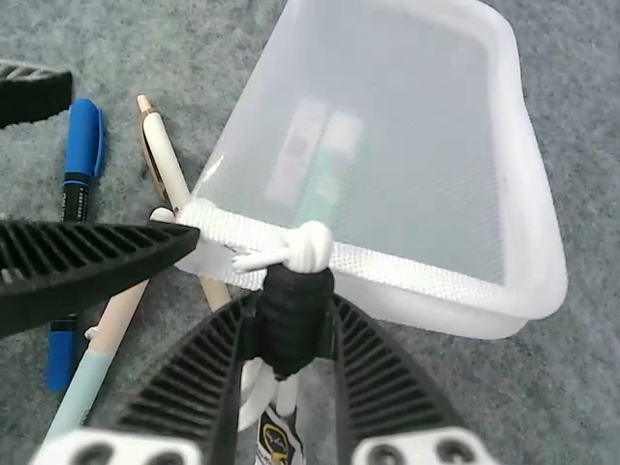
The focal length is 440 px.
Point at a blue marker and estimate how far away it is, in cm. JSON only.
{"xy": [84, 145], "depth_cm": 22.0}
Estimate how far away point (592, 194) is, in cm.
25.3
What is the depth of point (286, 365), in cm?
12.5
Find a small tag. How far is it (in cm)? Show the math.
Pixel: (278, 443)
Opposite edges: (258, 435), (297, 435)
Size in pixels = 297 − 258 = 39 px
True size ≈ 1.3 cm
Distance = focal length × true size / size in pixels = 440 × 1.3 / 39 = 14.7 cm
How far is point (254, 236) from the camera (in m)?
0.143
